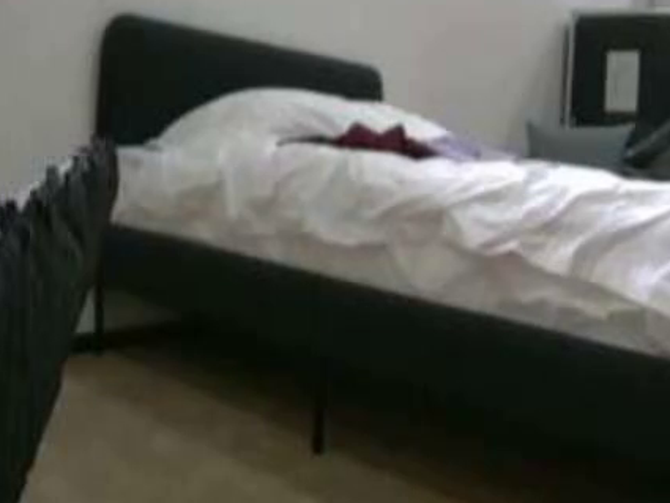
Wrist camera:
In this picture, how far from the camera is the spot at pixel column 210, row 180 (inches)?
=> Approximately 86.3 in.
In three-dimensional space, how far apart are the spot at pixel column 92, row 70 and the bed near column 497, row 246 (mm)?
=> Estimated: 1531 mm.
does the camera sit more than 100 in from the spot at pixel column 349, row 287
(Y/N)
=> N
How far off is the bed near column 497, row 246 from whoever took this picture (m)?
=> It's roughly 1.593 m from the lens.
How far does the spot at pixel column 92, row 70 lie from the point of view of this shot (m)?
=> I'd estimate 2.529 m.
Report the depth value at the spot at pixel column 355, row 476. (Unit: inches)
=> That's 72.1 in.
